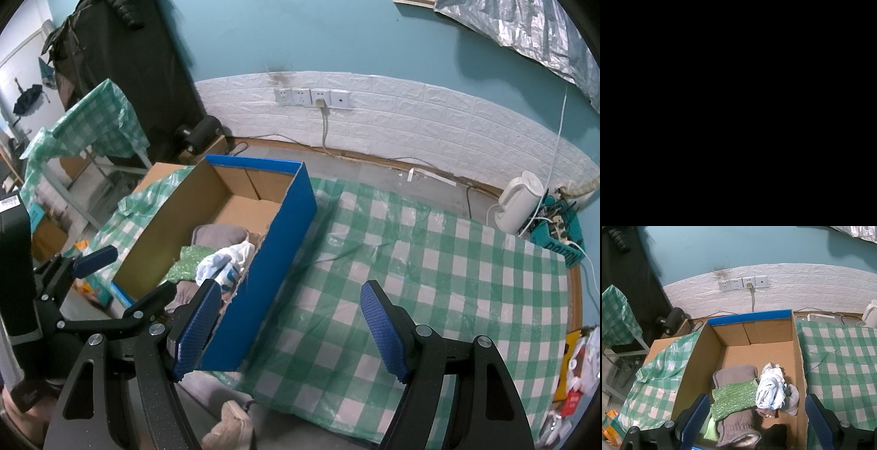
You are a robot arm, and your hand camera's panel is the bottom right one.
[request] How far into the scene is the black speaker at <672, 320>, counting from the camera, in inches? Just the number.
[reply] 39.8
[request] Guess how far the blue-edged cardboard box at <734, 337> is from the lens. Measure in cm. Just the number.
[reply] 40.7
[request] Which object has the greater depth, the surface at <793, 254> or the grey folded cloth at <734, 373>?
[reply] surface at <793, 254>
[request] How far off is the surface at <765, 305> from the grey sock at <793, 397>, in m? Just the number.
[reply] 0.873
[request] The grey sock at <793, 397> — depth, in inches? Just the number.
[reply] 8.8
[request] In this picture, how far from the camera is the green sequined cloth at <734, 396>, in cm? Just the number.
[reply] 25.0
